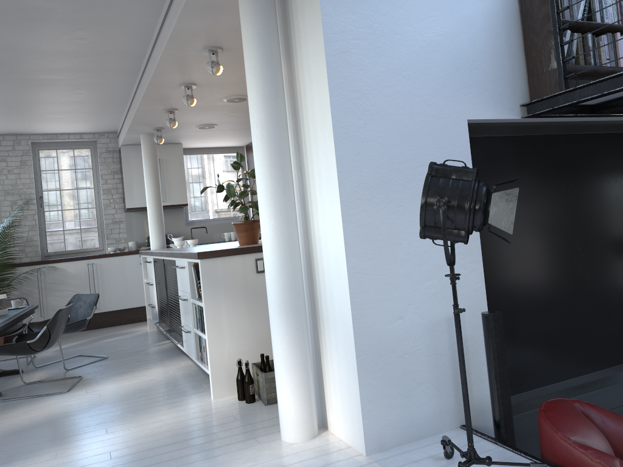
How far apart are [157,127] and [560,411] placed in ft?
21.8

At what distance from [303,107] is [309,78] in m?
0.19

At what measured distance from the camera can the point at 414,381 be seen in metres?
3.19

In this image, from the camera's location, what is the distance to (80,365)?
19.9ft

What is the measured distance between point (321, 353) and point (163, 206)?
651cm

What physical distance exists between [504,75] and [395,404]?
2.25m

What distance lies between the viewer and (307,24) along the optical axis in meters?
3.27

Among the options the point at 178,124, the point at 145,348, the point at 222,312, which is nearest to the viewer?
the point at 222,312

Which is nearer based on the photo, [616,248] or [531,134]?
[531,134]

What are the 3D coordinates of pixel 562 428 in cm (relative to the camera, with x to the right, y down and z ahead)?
(130, 112, 279)

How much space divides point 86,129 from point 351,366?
24.8 ft

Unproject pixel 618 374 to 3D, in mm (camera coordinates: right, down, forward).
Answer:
(2300, 1217, 4039)

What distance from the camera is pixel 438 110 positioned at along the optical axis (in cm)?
338

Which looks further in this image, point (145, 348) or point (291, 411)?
point (145, 348)

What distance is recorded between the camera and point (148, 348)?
6.72 meters

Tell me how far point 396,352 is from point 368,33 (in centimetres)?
189

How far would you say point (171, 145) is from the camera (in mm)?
9470

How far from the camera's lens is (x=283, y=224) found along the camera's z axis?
3.36 m

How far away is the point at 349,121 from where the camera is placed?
312 cm

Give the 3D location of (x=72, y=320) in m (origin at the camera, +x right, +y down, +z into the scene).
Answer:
(-2.88, 1.31, 6.51)

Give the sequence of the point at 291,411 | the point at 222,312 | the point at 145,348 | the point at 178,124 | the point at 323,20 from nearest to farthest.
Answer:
the point at 323,20
the point at 291,411
the point at 222,312
the point at 145,348
the point at 178,124

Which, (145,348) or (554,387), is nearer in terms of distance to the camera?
(554,387)

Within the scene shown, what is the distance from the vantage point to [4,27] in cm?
470
